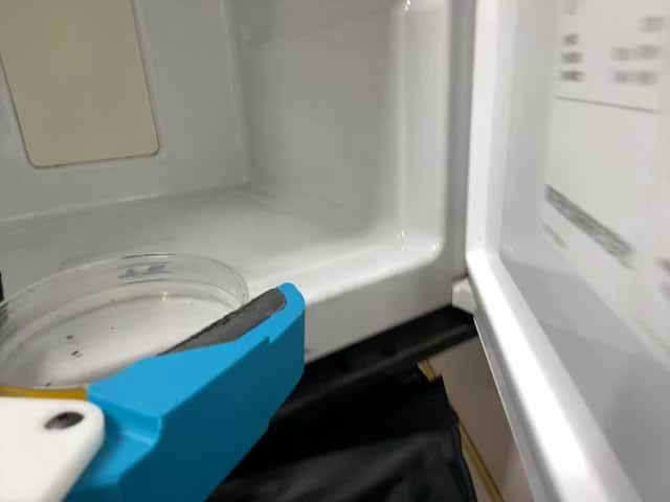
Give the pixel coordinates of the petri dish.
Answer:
(110, 324)

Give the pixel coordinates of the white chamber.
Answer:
(314, 126)

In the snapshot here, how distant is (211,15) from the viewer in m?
0.352
